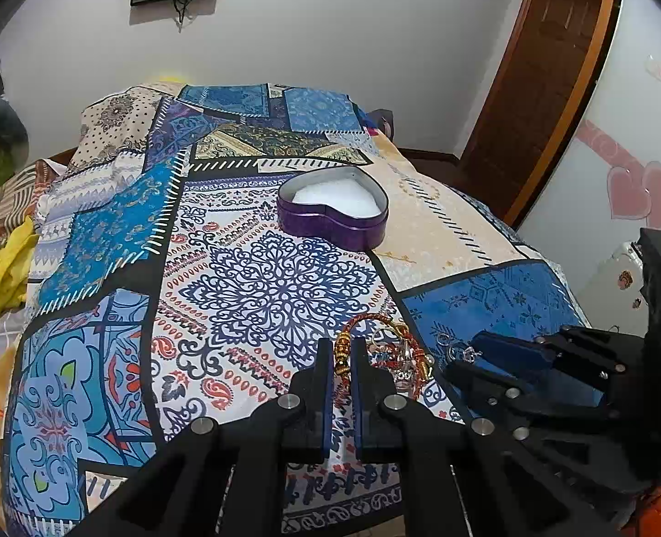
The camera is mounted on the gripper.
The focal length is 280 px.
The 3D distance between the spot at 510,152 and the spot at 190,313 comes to 209.0 centimeters.
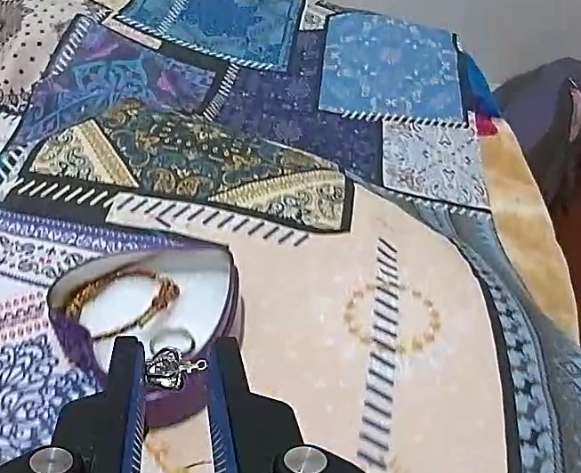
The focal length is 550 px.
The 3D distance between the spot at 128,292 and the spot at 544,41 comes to 154.4 centimeters.
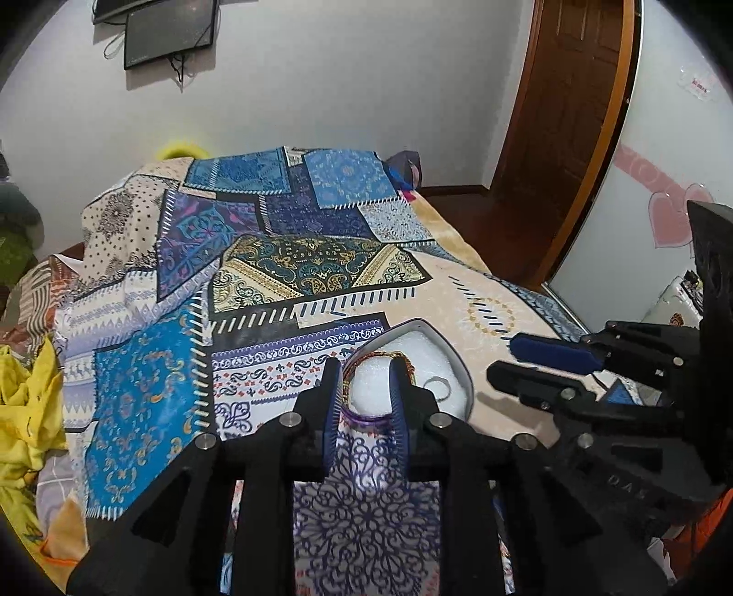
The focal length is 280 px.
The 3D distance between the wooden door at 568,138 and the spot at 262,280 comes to 190.8 centimeters.
